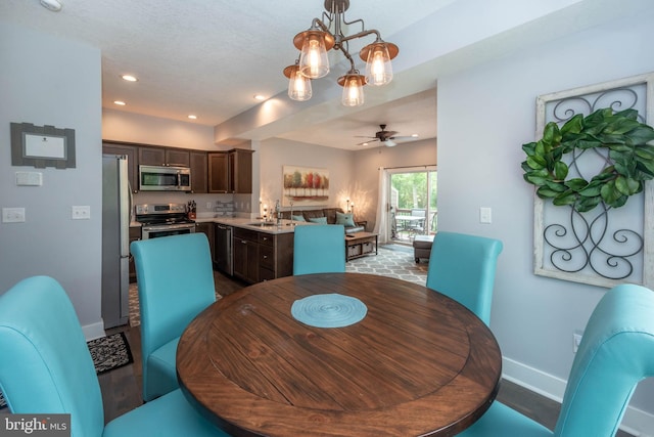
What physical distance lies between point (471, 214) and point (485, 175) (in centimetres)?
32

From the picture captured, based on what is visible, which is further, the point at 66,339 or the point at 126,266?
the point at 126,266

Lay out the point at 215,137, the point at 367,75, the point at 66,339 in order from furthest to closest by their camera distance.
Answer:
the point at 215,137 → the point at 367,75 → the point at 66,339

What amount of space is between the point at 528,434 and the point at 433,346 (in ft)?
1.32

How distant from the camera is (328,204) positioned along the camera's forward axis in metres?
8.02

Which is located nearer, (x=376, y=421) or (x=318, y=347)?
(x=376, y=421)

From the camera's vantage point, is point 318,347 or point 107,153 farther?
point 107,153

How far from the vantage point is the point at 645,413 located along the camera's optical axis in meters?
1.58

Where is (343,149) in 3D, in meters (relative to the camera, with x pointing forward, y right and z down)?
(8.31, 0.49, -2.01)

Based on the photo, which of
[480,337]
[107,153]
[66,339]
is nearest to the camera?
[66,339]

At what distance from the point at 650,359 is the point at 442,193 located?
1.98m

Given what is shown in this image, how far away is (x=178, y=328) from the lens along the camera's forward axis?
163 centimetres

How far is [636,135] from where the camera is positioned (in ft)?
5.00

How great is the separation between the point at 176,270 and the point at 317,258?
1.08 metres

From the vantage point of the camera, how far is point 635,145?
153 centimetres

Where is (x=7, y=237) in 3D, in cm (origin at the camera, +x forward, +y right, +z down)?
(230, -260, 16)

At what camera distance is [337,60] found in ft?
8.95

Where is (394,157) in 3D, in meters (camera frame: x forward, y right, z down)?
(7.59, 1.82, -1.64)

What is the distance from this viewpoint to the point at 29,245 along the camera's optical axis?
93.9 inches

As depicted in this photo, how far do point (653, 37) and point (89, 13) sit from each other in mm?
3669

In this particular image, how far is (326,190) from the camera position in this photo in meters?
7.88

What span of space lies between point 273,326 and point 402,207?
707 cm

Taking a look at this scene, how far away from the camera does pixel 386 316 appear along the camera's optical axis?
1302mm
